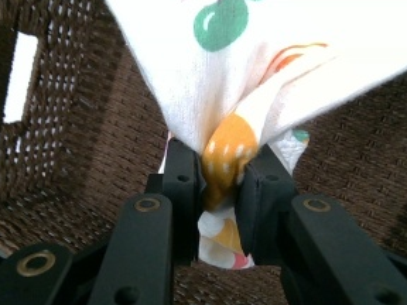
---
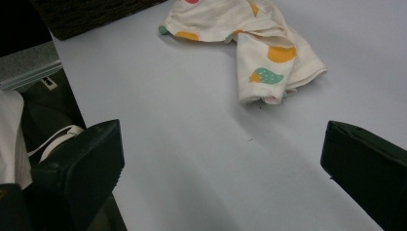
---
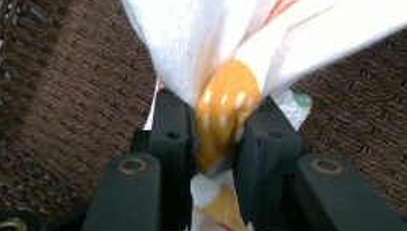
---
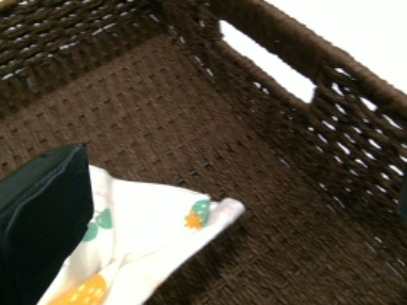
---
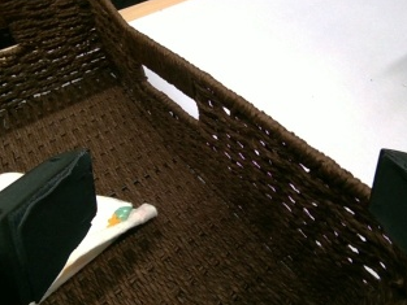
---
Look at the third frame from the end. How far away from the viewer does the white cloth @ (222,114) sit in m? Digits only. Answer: 0.094
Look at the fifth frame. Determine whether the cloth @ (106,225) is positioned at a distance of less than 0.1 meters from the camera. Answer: no
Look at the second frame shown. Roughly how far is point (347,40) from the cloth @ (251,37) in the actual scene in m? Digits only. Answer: 0.128
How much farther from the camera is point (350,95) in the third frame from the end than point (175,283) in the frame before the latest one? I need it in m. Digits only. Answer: 0.036
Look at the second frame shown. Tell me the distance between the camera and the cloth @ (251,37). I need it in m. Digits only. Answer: 0.228
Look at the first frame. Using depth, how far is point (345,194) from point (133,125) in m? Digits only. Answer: 0.213
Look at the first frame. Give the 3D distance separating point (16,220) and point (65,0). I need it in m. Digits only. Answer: 0.204
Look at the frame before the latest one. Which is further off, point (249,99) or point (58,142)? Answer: point (58,142)
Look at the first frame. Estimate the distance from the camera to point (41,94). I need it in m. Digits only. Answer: 0.280
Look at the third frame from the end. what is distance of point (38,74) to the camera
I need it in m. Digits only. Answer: 0.293
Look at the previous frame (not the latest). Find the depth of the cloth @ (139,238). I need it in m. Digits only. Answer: 0.211
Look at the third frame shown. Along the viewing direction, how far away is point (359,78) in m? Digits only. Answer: 0.239
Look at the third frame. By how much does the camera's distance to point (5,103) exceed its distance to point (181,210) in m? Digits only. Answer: 0.221
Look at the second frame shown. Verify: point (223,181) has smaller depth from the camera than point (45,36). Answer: yes
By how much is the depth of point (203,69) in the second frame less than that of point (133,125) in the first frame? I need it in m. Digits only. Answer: 0.077
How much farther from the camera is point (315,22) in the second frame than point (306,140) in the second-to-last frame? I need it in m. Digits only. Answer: 0.080
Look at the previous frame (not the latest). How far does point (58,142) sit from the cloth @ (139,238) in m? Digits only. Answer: 0.114
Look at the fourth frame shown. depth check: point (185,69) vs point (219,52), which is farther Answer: point (185,69)
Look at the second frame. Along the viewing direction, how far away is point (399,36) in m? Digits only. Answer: 0.254
